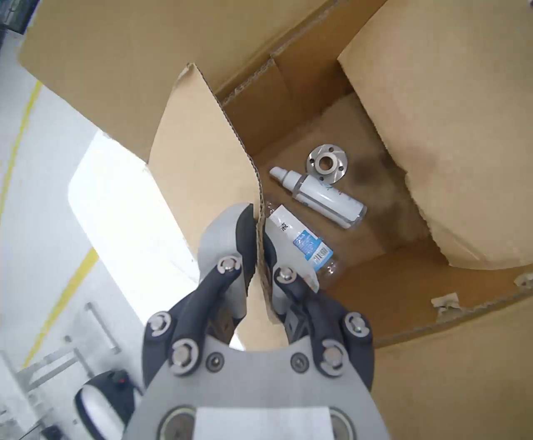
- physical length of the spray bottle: 13.9 cm.
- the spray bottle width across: 3.9 cm.
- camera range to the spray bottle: 26.6 cm.
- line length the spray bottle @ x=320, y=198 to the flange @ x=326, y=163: 4.8 cm.
